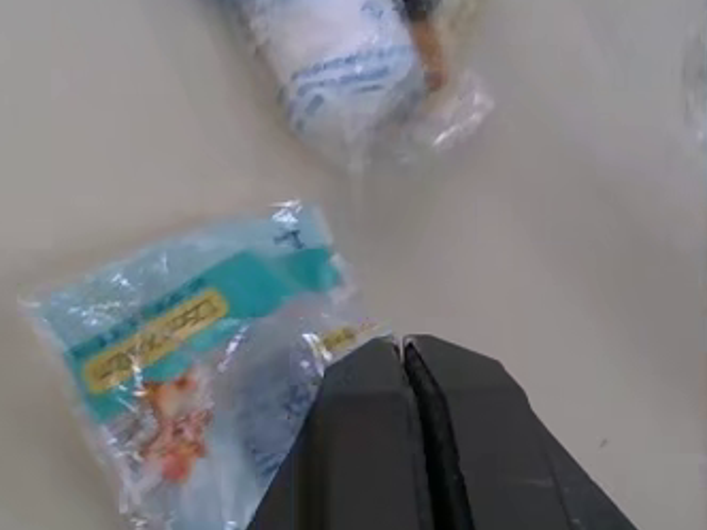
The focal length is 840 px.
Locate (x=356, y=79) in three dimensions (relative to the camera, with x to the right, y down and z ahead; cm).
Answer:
(0.0, -4.2, 19.1)

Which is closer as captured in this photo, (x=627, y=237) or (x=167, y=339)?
(x=167, y=339)

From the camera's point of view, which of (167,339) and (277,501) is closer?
(277,501)

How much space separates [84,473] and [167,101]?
3.20 inches

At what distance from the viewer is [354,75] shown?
0.191 meters

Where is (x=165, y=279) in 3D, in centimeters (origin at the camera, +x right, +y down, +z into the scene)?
(-3.2, 0.3, 14.1)

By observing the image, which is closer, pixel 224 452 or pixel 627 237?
pixel 224 452

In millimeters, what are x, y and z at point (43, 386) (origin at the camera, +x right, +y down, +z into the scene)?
(-50, 20, 133)

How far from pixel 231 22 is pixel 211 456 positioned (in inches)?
4.40

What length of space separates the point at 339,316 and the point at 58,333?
0.052 meters

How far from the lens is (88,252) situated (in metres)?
0.149

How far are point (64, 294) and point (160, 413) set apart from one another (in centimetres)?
2.5

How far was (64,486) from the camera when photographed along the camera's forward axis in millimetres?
129

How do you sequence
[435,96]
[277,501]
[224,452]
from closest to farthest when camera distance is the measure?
[277,501] → [224,452] → [435,96]

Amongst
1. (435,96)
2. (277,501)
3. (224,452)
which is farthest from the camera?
(435,96)

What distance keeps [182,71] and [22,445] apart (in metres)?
0.091

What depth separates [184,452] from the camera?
0.433 feet

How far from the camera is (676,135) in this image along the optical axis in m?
0.368

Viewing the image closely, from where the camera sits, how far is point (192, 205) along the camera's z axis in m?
0.172

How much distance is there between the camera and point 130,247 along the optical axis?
15.7 centimetres

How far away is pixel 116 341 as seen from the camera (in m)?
0.133

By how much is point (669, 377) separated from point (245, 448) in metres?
0.193

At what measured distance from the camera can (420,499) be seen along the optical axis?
66 millimetres
